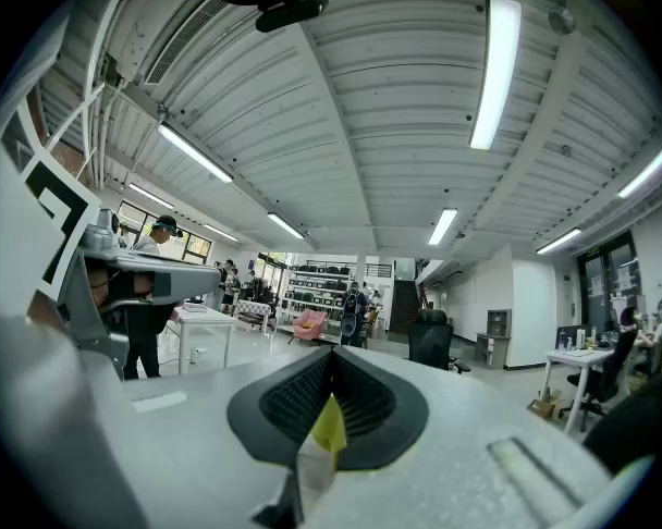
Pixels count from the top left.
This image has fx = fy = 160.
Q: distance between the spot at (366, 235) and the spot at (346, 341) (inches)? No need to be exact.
98 in
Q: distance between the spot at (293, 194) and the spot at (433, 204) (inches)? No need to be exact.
96 in
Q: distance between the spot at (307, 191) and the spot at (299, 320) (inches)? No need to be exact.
112 in
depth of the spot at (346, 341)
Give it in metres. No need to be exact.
3.28 m
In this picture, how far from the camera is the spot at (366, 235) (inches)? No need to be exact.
157 in
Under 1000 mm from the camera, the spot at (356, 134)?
No
